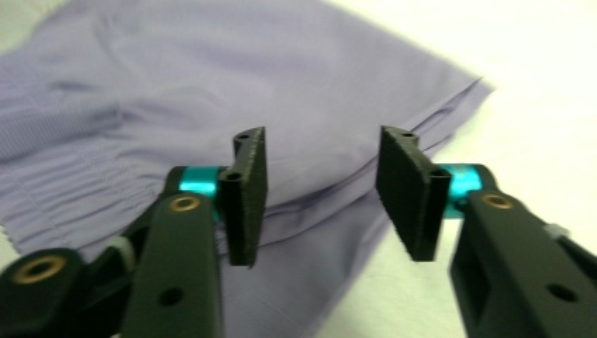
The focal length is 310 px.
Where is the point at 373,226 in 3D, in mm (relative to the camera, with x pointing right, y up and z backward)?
(33, -25, -134)

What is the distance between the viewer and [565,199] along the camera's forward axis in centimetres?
14.6

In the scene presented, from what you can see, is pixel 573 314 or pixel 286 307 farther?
pixel 286 307

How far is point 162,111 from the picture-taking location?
0.153 meters

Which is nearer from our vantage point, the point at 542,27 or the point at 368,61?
the point at 368,61

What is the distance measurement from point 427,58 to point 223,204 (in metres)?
0.145

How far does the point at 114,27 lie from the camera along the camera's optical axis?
0.193 m

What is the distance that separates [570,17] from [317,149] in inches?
9.27

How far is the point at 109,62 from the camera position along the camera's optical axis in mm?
171

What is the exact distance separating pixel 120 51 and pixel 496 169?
0.217 m

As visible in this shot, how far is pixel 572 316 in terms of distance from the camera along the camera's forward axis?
0.146 ft

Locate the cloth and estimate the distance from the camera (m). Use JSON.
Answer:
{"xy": [211, 78], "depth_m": 0.166}

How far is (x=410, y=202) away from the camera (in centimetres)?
8.4

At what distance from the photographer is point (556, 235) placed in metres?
0.064

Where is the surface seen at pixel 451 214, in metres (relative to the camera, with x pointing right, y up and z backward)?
(0.040, -0.012, -0.080)

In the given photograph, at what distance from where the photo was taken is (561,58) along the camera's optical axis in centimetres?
20.2

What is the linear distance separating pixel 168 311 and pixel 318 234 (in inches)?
3.50

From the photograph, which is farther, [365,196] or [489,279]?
[365,196]
